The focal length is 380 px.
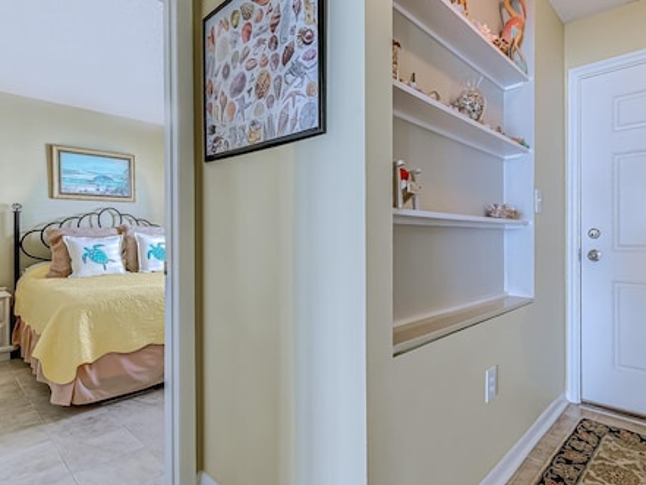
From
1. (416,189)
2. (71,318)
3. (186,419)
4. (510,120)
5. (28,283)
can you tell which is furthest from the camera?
(28,283)

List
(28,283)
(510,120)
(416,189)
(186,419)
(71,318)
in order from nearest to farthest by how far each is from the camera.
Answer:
(416,189) → (186,419) → (510,120) → (71,318) → (28,283)

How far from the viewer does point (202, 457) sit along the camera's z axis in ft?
5.44

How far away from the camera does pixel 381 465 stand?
99 cm

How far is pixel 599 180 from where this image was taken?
82.3 inches

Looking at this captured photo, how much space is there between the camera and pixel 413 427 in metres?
1.10

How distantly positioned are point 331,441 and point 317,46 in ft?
3.60

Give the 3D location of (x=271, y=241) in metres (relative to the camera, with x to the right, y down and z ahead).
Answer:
(-0.16, 0.00, 1.28)

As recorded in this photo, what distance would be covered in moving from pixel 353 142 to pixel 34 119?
4.27 metres

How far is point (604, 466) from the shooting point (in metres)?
1.56

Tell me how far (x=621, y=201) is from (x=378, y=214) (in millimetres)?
1885

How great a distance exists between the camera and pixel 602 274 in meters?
2.09

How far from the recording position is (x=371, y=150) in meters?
0.97

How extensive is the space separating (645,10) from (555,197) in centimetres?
112

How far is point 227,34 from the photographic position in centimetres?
146

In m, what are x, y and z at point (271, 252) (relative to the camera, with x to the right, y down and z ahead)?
(-0.16, 0.03, 1.28)

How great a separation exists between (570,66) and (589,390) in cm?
199

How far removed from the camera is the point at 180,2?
1.61m

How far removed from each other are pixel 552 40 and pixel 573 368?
1966 mm

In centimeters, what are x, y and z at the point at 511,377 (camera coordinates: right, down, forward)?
(86, 61, 163)

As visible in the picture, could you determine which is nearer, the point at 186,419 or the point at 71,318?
the point at 186,419

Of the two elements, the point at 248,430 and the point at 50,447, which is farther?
the point at 50,447
